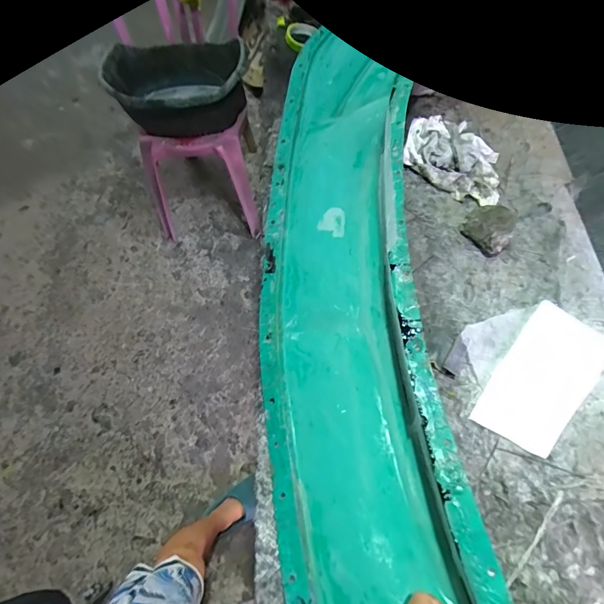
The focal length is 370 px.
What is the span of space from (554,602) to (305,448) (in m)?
0.367

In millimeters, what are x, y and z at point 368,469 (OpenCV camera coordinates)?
(92, 232, 514)

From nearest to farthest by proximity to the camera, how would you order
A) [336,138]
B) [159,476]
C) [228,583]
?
[336,138] → [228,583] → [159,476]

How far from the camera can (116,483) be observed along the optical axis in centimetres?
124.6

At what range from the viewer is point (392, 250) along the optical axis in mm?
574

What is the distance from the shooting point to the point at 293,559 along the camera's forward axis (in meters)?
0.477

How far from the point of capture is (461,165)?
0.777 meters

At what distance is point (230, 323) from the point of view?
1510 millimetres

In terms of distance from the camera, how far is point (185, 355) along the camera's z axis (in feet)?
4.752

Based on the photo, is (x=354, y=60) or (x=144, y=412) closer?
(x=354, y=60)

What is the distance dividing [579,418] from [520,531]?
0.199 meters

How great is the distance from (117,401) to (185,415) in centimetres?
26.6

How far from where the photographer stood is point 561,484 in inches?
20.98

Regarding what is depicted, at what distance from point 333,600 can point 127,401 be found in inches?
44.86

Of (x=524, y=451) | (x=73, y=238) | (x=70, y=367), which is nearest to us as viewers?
(x=524, y=451)

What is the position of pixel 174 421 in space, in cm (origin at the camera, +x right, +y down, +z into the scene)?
(-46.5, 43.4, 134.8)

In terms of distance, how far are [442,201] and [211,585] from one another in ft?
4.167

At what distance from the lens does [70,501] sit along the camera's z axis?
4.029ft

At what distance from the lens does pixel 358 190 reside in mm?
720

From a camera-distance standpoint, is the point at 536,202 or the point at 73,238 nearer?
the point at 536,202

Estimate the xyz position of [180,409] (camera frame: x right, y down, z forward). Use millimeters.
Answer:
(-448, 396, 1364)

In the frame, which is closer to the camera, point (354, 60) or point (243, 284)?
point (354, 60)

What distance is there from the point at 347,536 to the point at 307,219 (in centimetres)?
51.0
